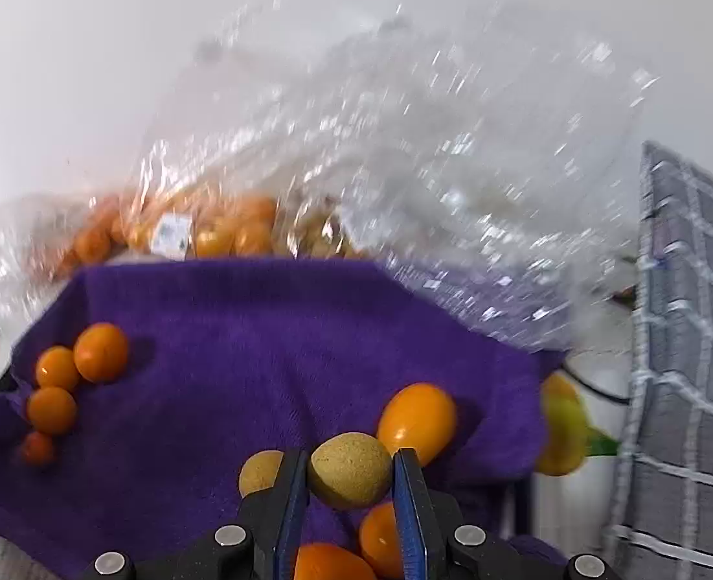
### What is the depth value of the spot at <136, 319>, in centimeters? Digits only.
27

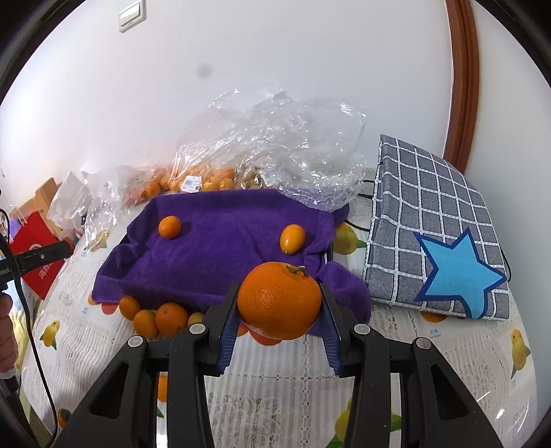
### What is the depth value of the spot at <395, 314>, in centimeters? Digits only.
20

